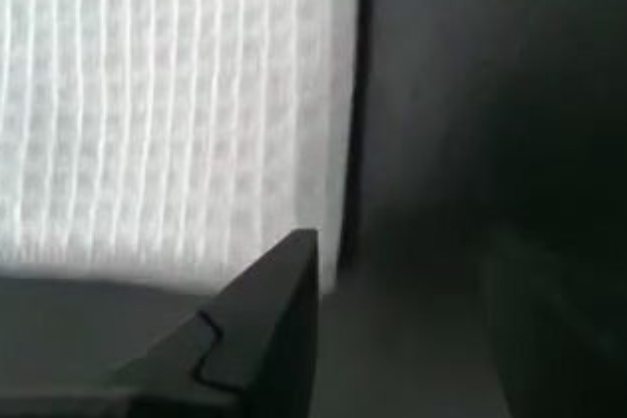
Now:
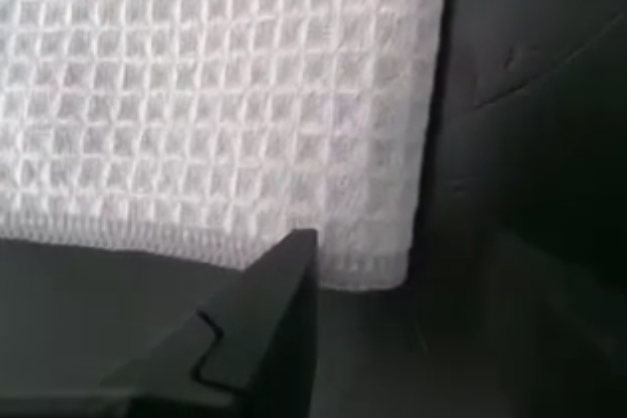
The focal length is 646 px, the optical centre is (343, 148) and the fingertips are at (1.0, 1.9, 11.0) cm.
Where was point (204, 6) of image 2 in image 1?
[150, 59]
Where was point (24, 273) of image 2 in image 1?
out of view
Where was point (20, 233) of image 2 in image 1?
out of view
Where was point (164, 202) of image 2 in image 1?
[123, 232]
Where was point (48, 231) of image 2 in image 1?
[21, 263]
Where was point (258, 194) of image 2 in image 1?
[204, 223]
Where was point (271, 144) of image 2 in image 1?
[213, 180]
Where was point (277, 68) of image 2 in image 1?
[221, 108]
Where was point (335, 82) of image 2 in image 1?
[270, 121]
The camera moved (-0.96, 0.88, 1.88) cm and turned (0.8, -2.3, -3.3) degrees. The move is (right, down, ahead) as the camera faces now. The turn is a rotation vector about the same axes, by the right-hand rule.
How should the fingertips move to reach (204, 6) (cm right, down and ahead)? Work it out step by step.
Same point in image 1: (150, 59)
Lens distortion: small
Corrected for the turn = (150, 59) rotated by (-0.8, 2.3, 3.3) degrees = (183, 59)
Disparity in y = 59 − 6 = 53 px
Pixels from centre = 59 − 148 = -89 px
Depth = (focal length × move down − pixels from centre × move ahead) / disparity = (646 × 0.88 − (-89) × 1.88) / 53 = (568.48 − (-167.32)) / 53 = 735.8 / 53 = 13.9 cm
Right of the camera = (x − centre x) × depth / focal length = (204 − 343) × 13.9 / 646 = -3.0 cm
Down from the camera = (y − centre y) × depth / focal length = (6 − 148) × 13.9 / 646 = -3.1 cm
From the fingertips = (right, down, depth) − fingertips = (-3.0, -3.1, 13.9) − (1.0, 1.9, 11.0) = (-4.0, -5.0, 2.9) cm
If I closed now, would that point be between the fingertips? no
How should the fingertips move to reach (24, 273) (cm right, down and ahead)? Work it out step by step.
Same point in image 1: out of view, so can't triangulate
Estimated depth ≈ 15.8 cm
Right of the camera = (x − centre x) × depth / focal length = (24 − 343) × 15.8 / 646 = -7.8 cm
Down from the camera = (y − centre y) × depth / focal length = (273 − 148) × 15.8 / 646 = 3.1 cm
From the fingertips = (right, down, depth) − fingertips = (-7.8, 3.1, 15.8) − (1.0, 1.9, 11.0) = (-8.8, 1.2, 4.8) cm
If I closed now, would that point be between the fingertips? no
